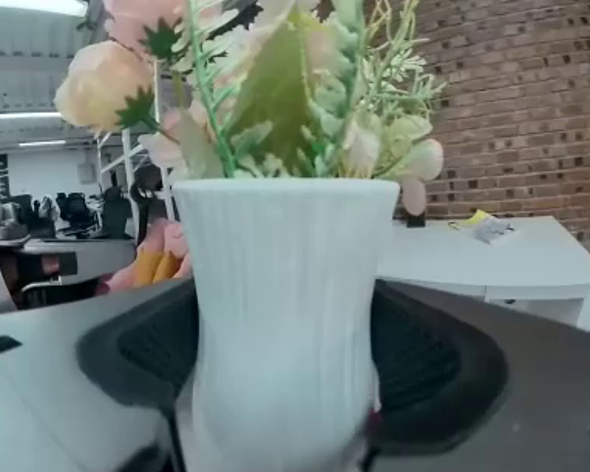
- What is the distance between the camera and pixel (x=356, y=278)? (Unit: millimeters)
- 69 mm.
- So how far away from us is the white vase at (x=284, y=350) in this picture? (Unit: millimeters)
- 70 mm.
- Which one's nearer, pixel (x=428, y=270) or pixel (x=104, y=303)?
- Pixel (x=104, y=303).
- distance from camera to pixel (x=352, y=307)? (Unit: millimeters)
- 74 mm.
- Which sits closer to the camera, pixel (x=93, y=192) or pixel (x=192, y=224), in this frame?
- Pixel (x=192, y=224).
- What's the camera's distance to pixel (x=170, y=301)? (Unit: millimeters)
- 70 mm.
